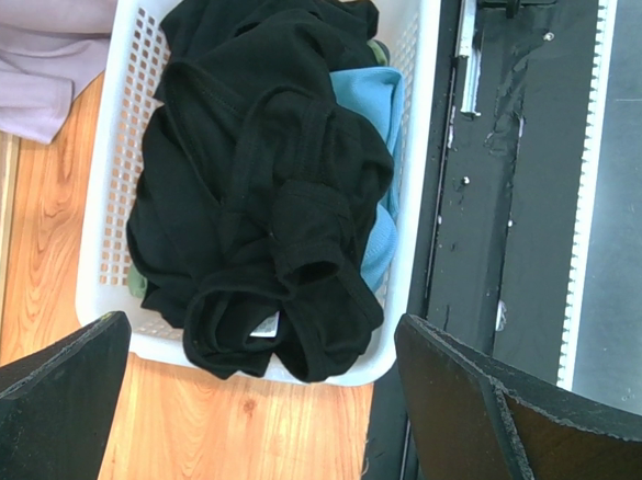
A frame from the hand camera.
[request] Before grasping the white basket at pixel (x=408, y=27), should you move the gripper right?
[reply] yep
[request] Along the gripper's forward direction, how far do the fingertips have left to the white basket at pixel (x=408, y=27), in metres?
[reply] 0.314 m
